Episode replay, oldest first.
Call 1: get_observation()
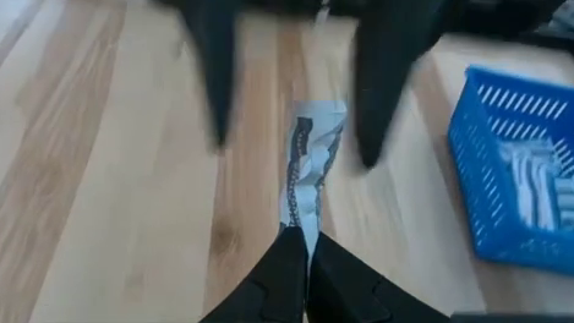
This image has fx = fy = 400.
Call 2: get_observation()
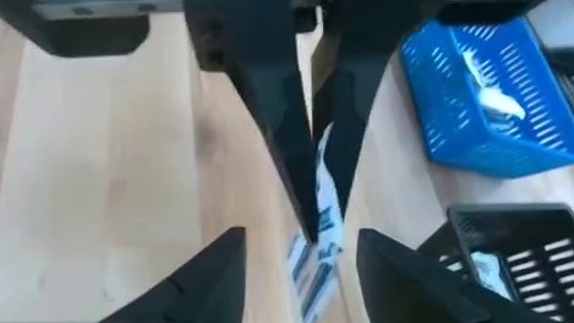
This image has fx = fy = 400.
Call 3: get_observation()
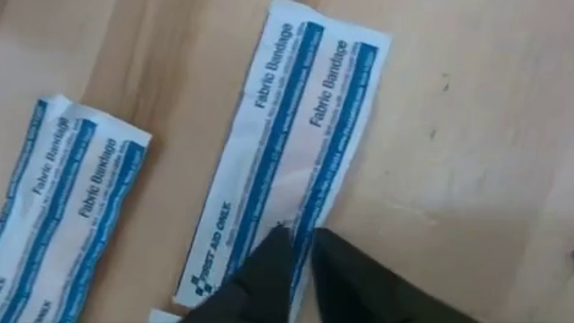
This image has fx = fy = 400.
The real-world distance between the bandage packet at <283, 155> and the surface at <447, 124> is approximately 0.041 metres.
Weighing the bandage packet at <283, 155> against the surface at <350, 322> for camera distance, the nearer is the surface at <350, 322>.
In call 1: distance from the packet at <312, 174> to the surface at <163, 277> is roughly 0.152 metres
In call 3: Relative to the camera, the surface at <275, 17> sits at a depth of 0.100 metres.
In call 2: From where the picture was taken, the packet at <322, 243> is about 0.118 metres away.
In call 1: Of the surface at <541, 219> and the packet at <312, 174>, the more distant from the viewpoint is the surface at <541, 219>.
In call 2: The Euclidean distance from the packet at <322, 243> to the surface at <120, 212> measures 0.106 metres.
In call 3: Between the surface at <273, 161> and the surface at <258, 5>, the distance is 0.039 metres.
